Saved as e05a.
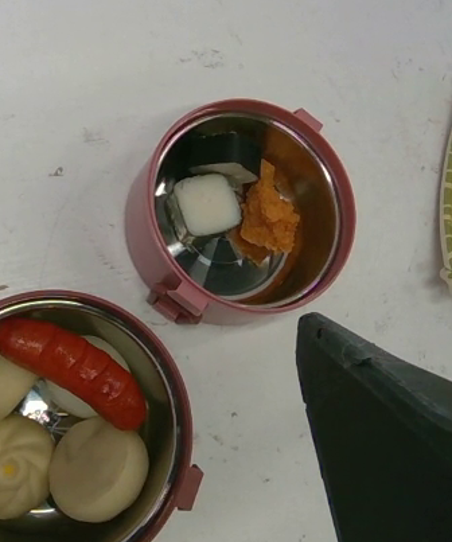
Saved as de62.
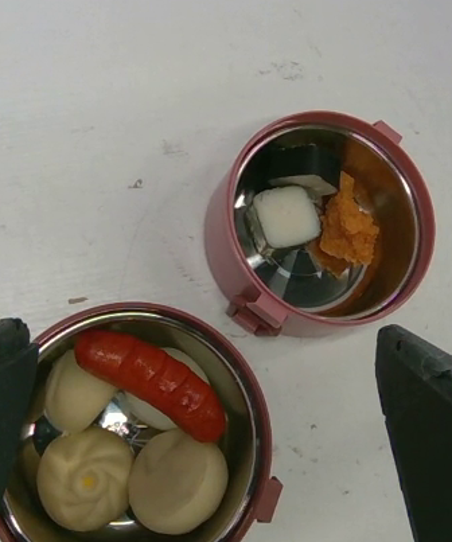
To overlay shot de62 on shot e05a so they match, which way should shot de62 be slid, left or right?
Left.
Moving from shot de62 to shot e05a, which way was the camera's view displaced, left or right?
Right.
